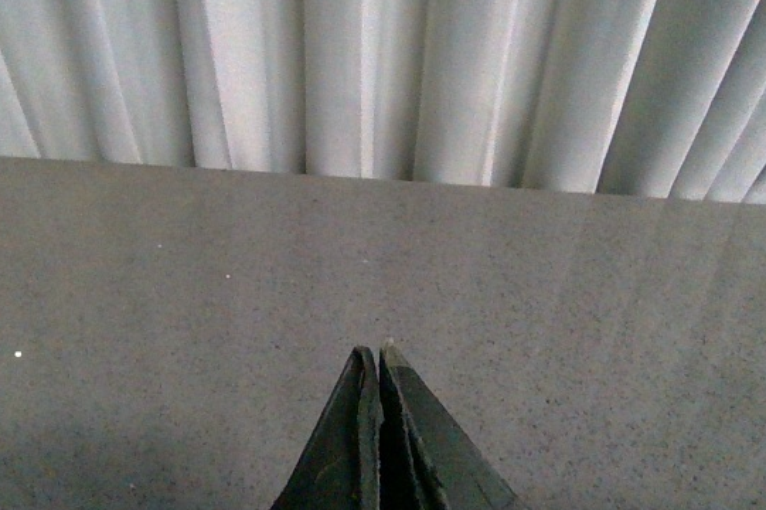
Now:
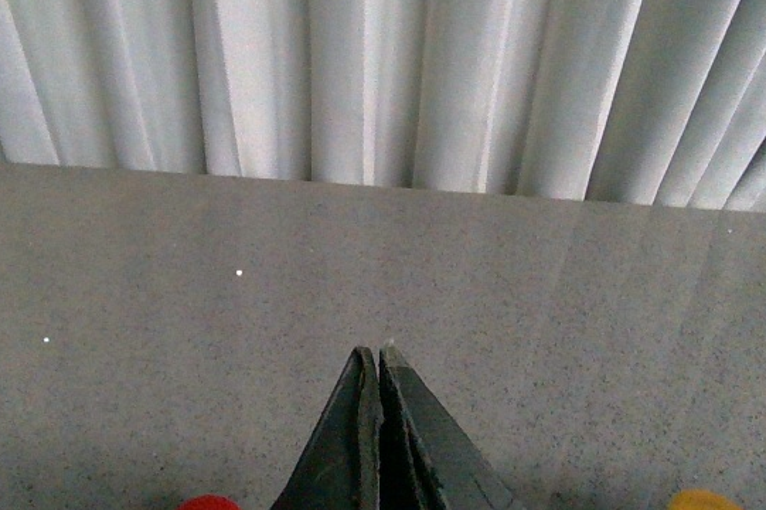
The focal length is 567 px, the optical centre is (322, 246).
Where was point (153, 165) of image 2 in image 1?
[138, 157]
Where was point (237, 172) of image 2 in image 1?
[227, 164]
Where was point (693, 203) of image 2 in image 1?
[710, 196]
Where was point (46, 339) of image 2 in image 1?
[17, 352]
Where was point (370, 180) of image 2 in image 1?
[368, 173]
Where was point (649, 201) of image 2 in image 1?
[664, 194]
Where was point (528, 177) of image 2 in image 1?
[536, 170]
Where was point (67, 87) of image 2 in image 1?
[45, 76]
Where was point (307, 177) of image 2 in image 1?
[302, 170]
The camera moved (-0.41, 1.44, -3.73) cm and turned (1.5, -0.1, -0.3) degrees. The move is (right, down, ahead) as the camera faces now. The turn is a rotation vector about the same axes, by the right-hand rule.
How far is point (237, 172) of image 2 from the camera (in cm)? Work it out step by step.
Same point in image 1: (227, 164)
Lens distortion: small
Corrected for the turn = (227, 164) rotated by (-1.5, 0.1, 0.3) degrees = (229, 179)
Shift in x = 229 − 237 = -8 px, too small to triangulate
Depth by eye ≈ 71.9 cm
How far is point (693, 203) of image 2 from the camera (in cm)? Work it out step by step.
Same point in image 1: (710, 196)
Lens distortion: small
Corrected for the turn = (710, 196) rotated by (-1.5, 0.1, 0.3) degrees = (711, 213)
Shift in x = 711 − 693 = 18 px
Pixels from centre = 711 − 322 = 389 px
Depth = (focal length × move right − pixels from centre × move ahead) ÷ shift = (567 × (-0.41) − 389 × (-3.73)) ÷ 18 = (-232.47 − (-1450.97)) ÷ 18 = 1218.5 ÷ 18 = 67.7 cm
